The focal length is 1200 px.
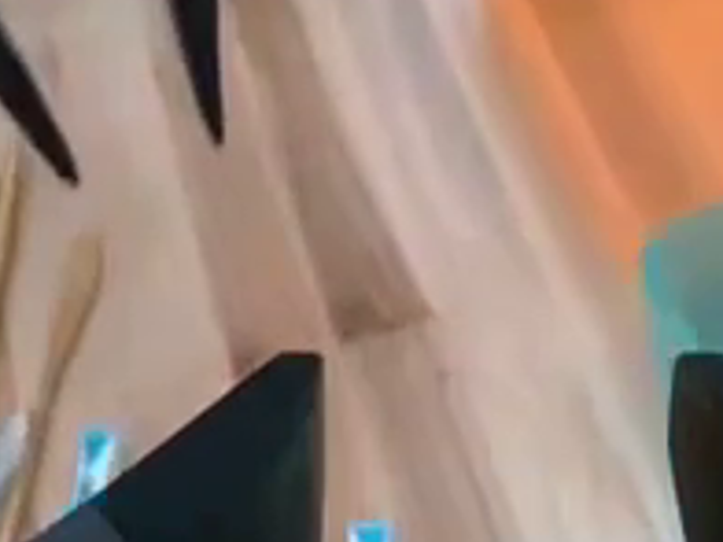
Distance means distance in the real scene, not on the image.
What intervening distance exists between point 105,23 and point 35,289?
0.145 metres

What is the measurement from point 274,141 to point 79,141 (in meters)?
0.093

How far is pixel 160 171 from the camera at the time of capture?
0.538 m

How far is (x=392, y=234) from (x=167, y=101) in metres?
0.131

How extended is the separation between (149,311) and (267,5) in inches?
6.50

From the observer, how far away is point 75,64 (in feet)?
1.883

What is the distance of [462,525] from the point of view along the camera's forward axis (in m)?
0.446

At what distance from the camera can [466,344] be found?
47.8cm

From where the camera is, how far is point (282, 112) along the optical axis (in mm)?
542

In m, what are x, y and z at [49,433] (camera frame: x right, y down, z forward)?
(-0.125, 0.065, 0.489)

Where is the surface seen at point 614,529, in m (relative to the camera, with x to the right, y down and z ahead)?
(0.092, 0.093, 0.437)

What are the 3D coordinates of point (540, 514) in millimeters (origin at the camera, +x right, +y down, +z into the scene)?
(66, 89, 444)

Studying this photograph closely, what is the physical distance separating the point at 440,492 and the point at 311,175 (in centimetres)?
15.3

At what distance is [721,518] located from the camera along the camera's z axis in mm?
96

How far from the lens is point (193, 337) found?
49.8 cm

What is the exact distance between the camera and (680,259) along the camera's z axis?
1.383 ft

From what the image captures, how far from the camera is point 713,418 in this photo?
9.7 centimetres
